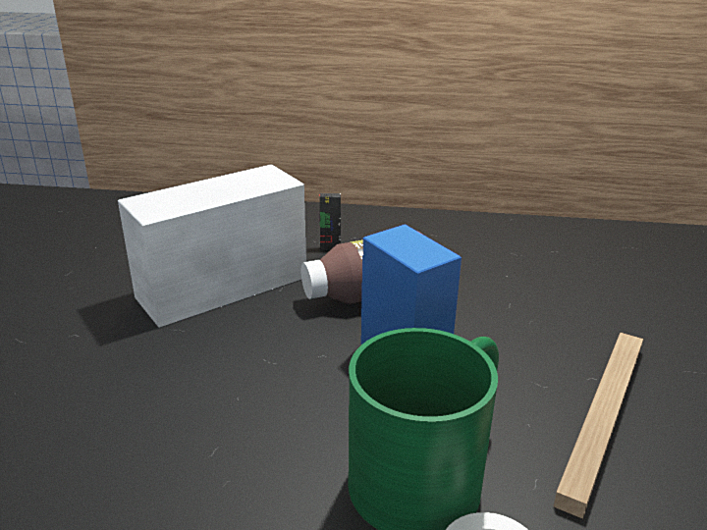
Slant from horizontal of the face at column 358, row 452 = 90 degrees
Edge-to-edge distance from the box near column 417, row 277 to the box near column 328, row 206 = 5.5 inches
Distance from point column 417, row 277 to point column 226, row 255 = 7.2 inches
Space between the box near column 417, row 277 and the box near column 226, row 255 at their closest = 4.3 inches
